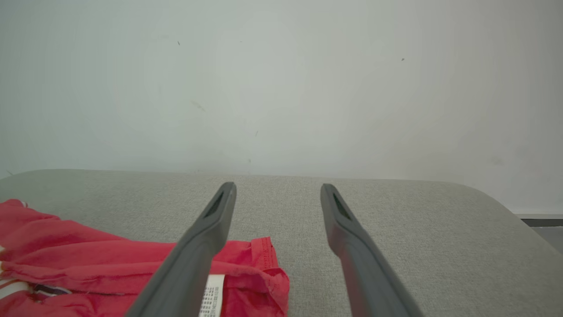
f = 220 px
**Question:** How far away does the spot at pixel 263,287 sit from the point where this was shot? No need to be exact.
**Answer:** ~173 millimeters.

**Question:** Camera-wise, the spot at pixel 466,175 or the spot at pixel 423,247, which is closer?
**Answer:** The spot at pixel 423,247.

**Question:** Which is nearer to the camera, would you say: the spot at pixel 124,34 or the spot at pixel 143,157?
**Answer:** The spot at pixel 124,34.

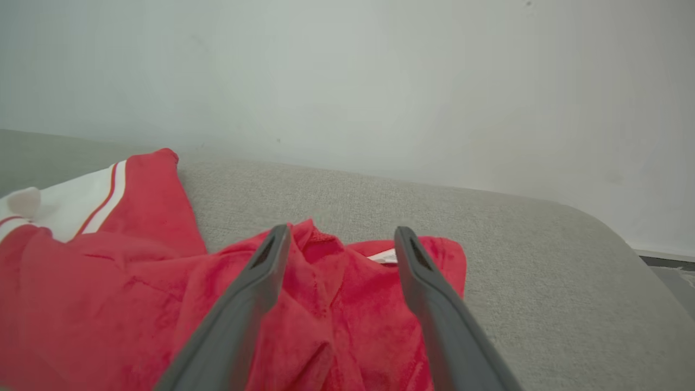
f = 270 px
**Question:** How far away does the spot at pixel 87,200 sit from the point where this was shot? No need to be exact.
**Answer:** ~224 millimeters.

**Question:** Camera-wise, the spot at pixel 180,64 or the spot at pixel 463,238, which is closer?
**Answer:** The spot at pixel 463,238.

**Question:** Which is nearer to the camera, would you say: the spot at pixel 277,37 or the spot at pixel 86,103?
**Answer:** The spot at pixel 277,37.

